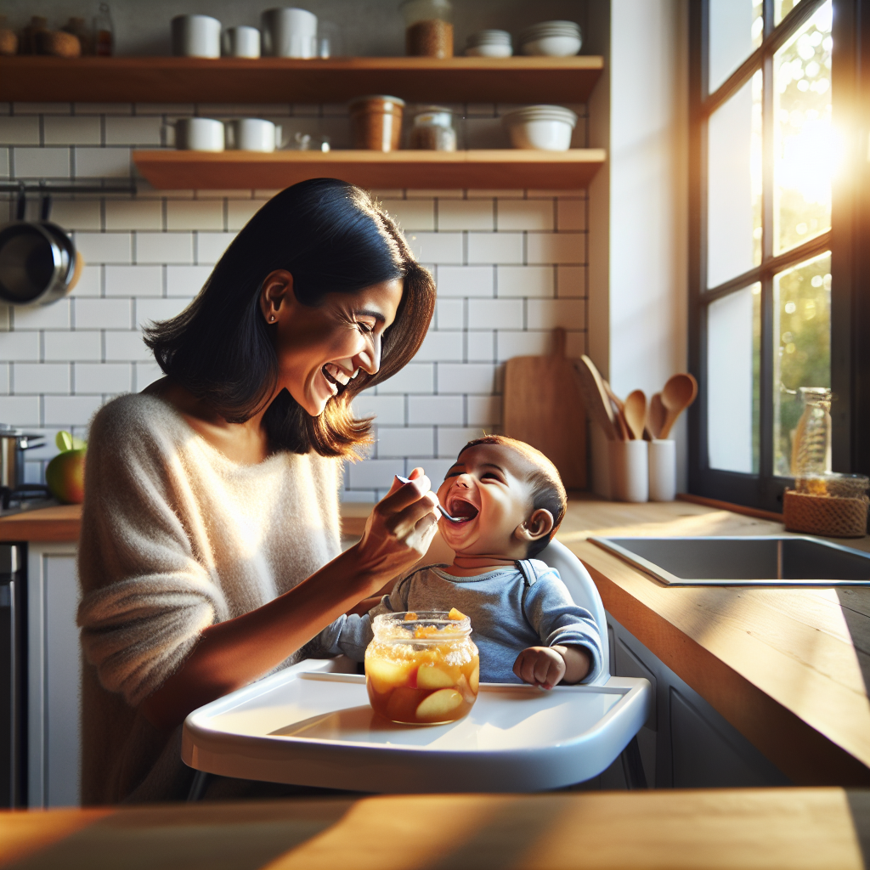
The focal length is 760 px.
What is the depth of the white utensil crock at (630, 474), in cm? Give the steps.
Edges: (628, 440), (629, 502)
Real size parallel to the image plane: about 19.9 cm
Size in the image = sqrt((629 - 628)^2 + (502 - 440)^2) = 62 px
Depth = focal length * real size / size in the image = 760 * 19.9 / 62 = 243.9 cm
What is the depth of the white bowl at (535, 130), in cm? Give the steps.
Edges: (503, 120), (576, 124)
Real size parallel to the image plane: about 24.5 cm
Size in the image = sqrt((576 - 503)^2 + (124 - 120)^2) = 73 px
Depth = focal length * real size / size in the image = 760 * 24.5 / 73 = 255.1 cm
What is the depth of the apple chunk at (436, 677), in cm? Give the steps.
Edges: (416, 677), (460, 672)
Real size parallel to the image plane: about 4.6 cm
Size in the image = sqrt((460 - 416)^2 + (677 - 672)^2) = 44 px
Depth = focal length * real size / size in the image = 760 * 4.6 / 44 = 79.5 cm
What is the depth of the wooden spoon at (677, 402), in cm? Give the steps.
Edges: (696, 381), (658, 437)
Real size parallel to the image plane: about 21.9 cm
Size in the image = sqrt((696 - 658)^2 + (437 - 381)^2) = 68 px
Depth = focal length * real size / size in the image = 760 * 21.9 / 68 = 244.8 cm
